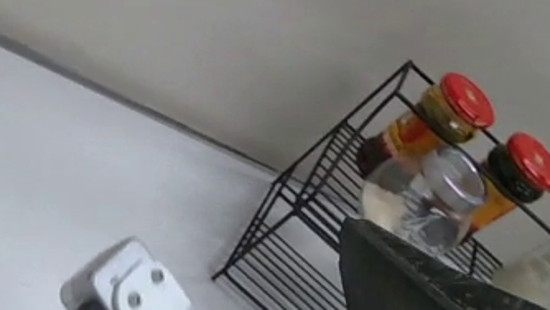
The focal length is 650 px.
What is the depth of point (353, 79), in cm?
77.1
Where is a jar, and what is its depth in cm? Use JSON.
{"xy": [452, 109], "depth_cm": 61.2}
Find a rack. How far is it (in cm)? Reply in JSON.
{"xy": [280, 266], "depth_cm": 75.8}
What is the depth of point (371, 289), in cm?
12.3
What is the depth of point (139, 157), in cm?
73.9
